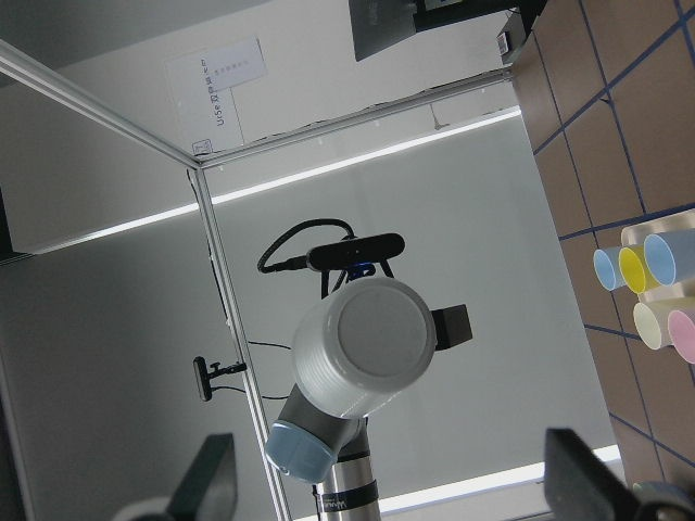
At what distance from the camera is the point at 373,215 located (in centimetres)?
230.1

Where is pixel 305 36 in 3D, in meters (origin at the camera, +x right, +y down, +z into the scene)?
(-0.240, -1.099, 2.494)

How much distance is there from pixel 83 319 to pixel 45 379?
0.372 meters

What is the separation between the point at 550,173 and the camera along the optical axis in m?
1.330

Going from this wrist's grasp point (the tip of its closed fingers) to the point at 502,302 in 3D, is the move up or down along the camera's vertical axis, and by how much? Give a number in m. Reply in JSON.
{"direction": "down", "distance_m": 0.140}

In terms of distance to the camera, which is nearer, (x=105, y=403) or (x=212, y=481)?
(x=212, y=481)

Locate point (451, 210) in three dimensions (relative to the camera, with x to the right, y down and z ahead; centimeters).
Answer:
(43.7, -21.2, 225.3)

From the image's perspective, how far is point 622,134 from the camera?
0.898m

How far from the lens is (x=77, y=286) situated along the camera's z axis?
8.382ft

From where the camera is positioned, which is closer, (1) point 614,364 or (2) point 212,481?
(2) point 212,481

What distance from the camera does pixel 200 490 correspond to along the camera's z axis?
0.377ft

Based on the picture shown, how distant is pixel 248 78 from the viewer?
99.71 inches

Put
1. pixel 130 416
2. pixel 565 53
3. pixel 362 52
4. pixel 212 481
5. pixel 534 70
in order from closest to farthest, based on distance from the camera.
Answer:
pixel 212 481 → pixel 565 53 → pixel 534 70 → pixel 362 52 → pixel 130 416

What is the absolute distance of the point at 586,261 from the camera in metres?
1.239

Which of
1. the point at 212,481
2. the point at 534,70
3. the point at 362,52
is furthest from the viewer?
the point at 362,52

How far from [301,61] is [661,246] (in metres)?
2.143

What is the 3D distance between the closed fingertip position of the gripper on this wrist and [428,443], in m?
2.254

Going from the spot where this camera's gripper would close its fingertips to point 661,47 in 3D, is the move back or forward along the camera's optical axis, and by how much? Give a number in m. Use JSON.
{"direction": "forward", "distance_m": 0.561}

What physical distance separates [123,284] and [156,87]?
103.4 centimetres

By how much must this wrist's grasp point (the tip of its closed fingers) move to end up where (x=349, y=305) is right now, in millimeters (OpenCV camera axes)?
(-14, -31, 146)

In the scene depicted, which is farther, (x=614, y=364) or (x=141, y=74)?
(x=141, y=74)

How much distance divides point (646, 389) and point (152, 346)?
7.071 ft

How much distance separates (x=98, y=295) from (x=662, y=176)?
2.511 metres

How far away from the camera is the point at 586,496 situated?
0.119 metres

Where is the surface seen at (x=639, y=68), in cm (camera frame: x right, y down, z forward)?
(45.3, -29.9, 79.3)

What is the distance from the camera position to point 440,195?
7.416ft

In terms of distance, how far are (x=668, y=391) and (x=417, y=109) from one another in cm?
89.5
